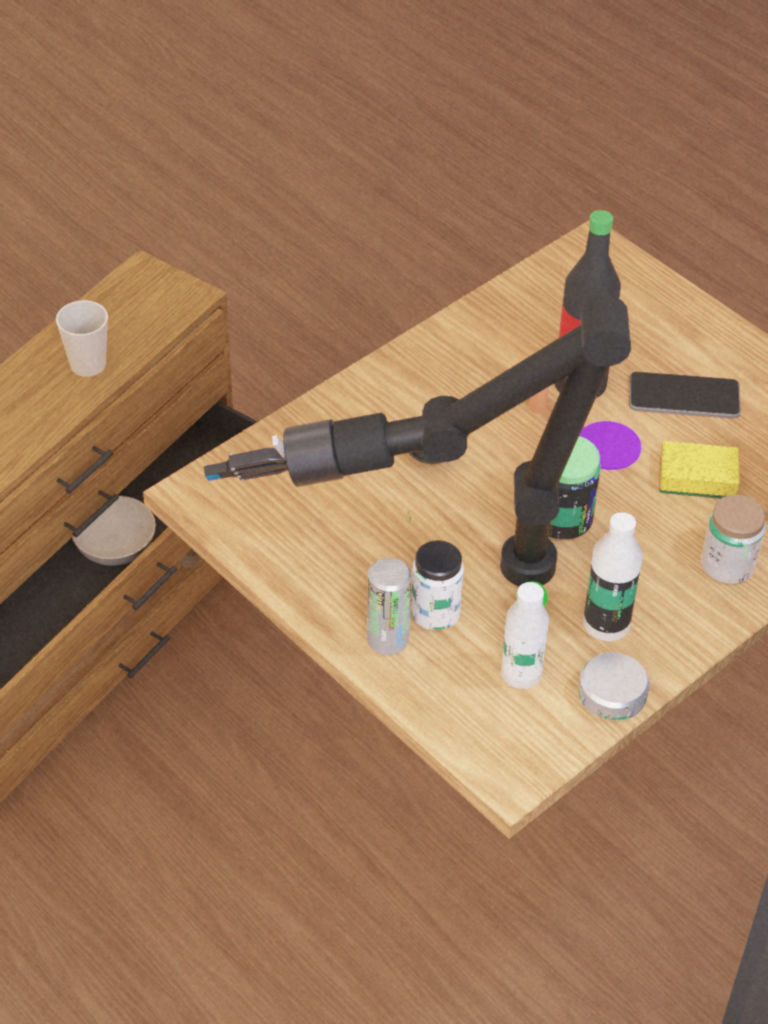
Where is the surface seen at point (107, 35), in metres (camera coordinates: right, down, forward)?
(-0.691, -1.190, 4.901)

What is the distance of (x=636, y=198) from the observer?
14.799 feet

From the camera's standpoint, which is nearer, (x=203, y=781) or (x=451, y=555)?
(x=451, y=555)

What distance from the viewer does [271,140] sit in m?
4.631

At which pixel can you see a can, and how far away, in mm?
(388, 606), 2382 mm

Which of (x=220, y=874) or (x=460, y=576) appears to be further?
(x=220, y=874)

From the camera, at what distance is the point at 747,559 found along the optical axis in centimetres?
250.8

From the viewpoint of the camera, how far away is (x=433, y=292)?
428.4 centimetres

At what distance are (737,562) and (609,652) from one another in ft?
0.722

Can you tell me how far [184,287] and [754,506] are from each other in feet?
4.308

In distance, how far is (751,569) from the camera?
2.533m

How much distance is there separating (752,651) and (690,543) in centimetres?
110.5

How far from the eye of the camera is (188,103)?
4.721 metres

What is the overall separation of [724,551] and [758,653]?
1.185 metres

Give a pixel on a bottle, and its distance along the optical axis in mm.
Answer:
(525, 638), 2354 mm

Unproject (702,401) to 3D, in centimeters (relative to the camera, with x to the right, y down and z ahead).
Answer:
(44.8, -15.5, 275.7)

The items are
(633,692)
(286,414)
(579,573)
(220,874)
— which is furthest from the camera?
(220,874)

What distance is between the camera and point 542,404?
2.736 m

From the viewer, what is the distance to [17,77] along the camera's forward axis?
4778 millimetres
